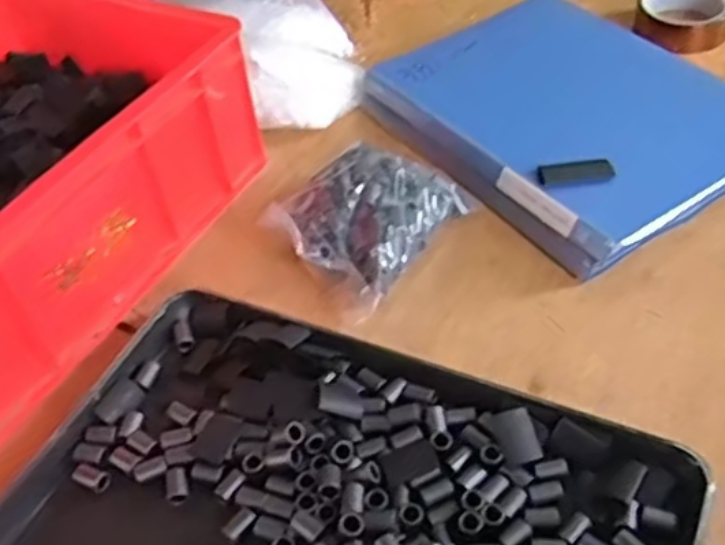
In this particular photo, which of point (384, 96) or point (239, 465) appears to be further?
point (384, 96)

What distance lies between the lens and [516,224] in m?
0.680

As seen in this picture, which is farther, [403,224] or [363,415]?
[403,224]

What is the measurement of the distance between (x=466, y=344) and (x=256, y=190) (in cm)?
25.0

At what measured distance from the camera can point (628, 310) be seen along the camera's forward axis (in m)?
0.608

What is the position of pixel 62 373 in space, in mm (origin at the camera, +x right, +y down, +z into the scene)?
(-215, 72, 609)

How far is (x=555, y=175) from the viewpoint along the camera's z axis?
25.92 inches

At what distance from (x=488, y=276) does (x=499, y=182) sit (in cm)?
8.5

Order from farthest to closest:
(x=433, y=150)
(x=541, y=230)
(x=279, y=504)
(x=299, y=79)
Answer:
(x=299, y=79) > (x=433, y=150) > (x=541, y=230) > (x=279, y=504)

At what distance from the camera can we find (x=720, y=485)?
0.514 metres

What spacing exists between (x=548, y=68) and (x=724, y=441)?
1.240 ft

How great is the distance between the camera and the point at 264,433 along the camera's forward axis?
55.0cm

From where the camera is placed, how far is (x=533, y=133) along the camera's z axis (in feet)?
2.533

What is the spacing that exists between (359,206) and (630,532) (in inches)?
11.83

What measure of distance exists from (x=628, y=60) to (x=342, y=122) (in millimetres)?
266

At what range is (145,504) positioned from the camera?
21.01 inches

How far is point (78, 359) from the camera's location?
62.0cm

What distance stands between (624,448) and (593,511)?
0.045m

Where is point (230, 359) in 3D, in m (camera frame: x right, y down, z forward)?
(-0.093, 0.061, 0.595)

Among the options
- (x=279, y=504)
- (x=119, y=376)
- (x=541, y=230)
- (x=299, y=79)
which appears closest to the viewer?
(x=279, y=504)

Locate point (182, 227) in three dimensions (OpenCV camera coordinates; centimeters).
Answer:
(-14.6, -3.7, 68.2)

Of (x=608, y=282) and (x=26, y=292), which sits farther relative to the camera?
(x=608, y=282)

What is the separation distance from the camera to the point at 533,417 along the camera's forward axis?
0.534 meters
